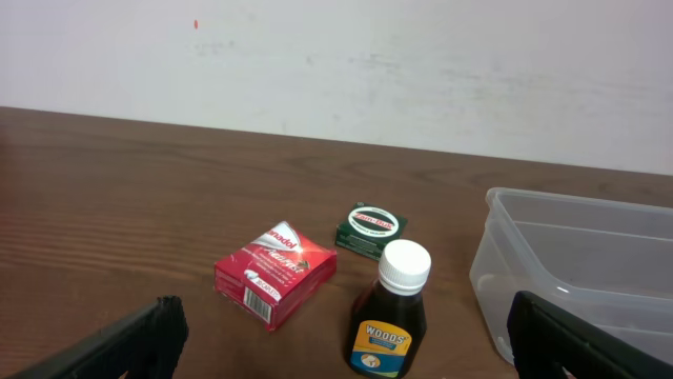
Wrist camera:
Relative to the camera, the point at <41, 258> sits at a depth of 31.4 cm.
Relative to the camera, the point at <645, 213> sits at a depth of 32.9 cm.
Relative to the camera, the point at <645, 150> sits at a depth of 62.9 cm.
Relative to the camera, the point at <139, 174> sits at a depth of 45.7 cm.
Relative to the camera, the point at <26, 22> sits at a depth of 52.1 cm.
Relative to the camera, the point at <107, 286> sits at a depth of 29.5 cm.
